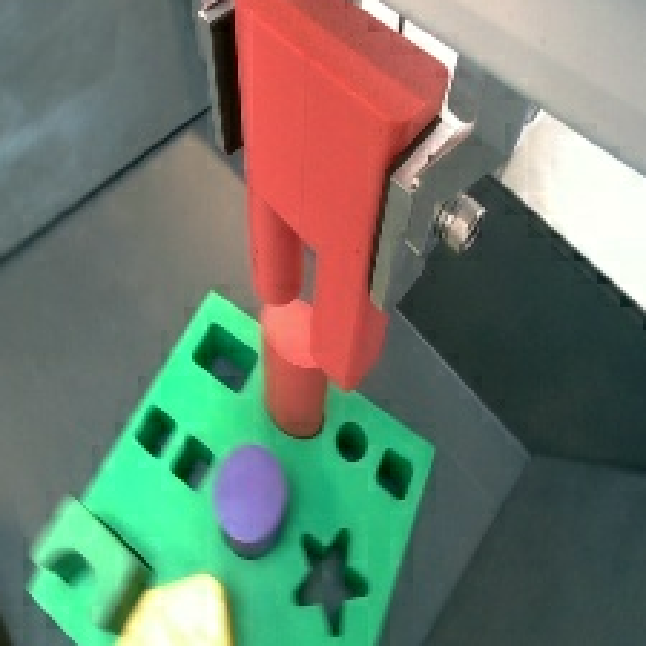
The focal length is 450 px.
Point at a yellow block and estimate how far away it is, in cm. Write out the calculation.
Location: (190, 615)
Opposite edges: (133, 612), (225, 612)
Span in pixels = 225 - 133 = 92 px
Physical span ≈ 5.7 cm
Depth = focal length · physical span / span in pixels = 450 · 5.7 / 92 = 27.9 cm
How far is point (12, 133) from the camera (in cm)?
49.6
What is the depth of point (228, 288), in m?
0.492
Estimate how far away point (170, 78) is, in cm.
58.2
